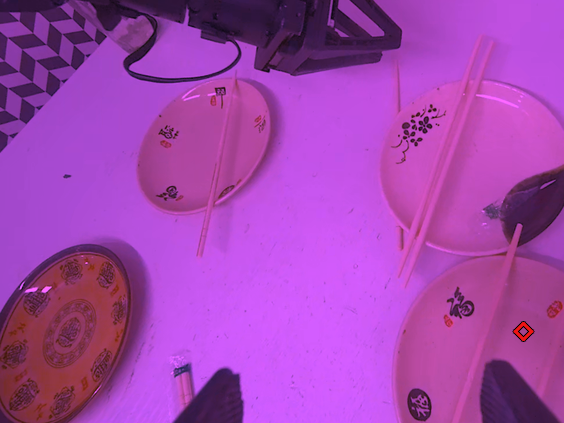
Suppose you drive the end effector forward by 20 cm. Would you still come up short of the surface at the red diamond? Nope
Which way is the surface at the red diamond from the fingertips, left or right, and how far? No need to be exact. Right: 13 cm
